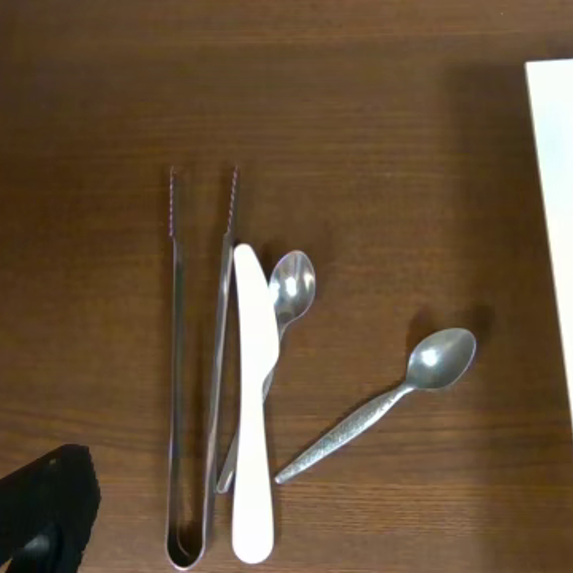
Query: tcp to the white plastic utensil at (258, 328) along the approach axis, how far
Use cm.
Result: Still 18.8 centimeters.
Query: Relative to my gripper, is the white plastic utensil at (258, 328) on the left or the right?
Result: My answer: left.
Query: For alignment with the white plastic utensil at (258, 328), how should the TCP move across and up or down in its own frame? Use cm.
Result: Move 4.9 centimeters left and 8.1 centimeters down.
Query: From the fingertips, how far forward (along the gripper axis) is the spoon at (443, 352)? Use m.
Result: I'd say 0.164 meters.
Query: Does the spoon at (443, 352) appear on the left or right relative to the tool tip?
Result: Right, judging by the image.
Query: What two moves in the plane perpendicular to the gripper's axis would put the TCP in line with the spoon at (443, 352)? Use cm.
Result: Go 5.4 centimeters right and 8.1 centimeters down.
